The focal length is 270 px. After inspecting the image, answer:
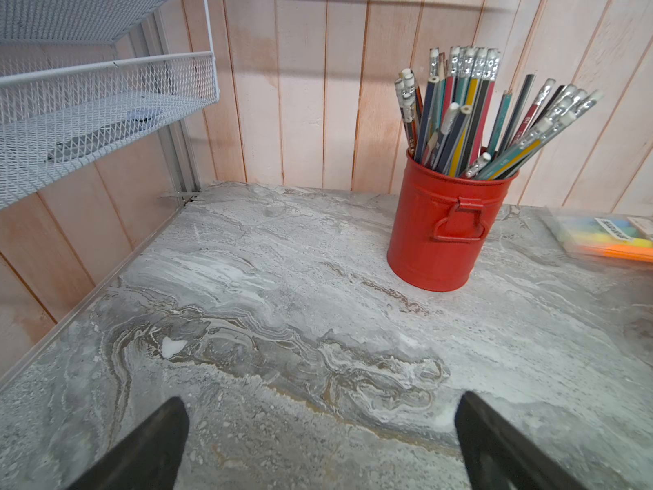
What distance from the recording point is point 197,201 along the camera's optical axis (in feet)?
1.374

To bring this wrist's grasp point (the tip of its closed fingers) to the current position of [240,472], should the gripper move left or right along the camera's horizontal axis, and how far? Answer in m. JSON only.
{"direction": "left", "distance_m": 0.050}

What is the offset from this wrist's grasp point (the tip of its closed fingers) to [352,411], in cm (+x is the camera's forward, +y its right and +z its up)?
(10.0, 2.1, -5.7)

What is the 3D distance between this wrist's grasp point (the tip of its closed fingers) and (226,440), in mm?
124

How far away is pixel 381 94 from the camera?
406mm

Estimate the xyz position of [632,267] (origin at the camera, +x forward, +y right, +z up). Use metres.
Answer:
(0.329, 0.359, -0.024)

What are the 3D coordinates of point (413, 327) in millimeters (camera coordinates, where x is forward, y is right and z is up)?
(250, 79, -71)

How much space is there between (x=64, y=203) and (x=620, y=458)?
0.520m

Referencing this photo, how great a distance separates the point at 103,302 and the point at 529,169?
58.8 centimetres

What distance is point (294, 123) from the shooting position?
1.428ft

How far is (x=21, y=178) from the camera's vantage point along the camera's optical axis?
0.488ft

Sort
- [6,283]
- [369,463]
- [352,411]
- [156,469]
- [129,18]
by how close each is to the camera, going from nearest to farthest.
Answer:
[156,469] < [369,463] < [352,411] < [6,283] < [129,18]

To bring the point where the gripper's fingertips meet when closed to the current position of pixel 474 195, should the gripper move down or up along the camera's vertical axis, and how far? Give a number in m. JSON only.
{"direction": "up", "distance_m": 0.090}

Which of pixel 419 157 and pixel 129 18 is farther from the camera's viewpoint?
pixel 129 18

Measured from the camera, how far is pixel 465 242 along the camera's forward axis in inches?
9.98

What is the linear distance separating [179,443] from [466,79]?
0.918 feet

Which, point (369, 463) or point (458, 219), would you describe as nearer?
point (369, 463)

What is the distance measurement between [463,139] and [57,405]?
366 mm

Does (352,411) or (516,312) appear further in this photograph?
(516,312)

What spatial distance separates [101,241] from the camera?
34.4cm

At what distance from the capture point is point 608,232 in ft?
1.146

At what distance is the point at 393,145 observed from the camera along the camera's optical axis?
439 millimetres

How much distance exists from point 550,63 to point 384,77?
0.214 meters

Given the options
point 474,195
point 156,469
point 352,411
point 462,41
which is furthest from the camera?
point 462,41

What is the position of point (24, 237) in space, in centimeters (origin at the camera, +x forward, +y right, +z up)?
(26.1, -29.3, 0.7)

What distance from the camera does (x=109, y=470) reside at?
62mm

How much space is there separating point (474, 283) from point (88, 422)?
350 millimetres
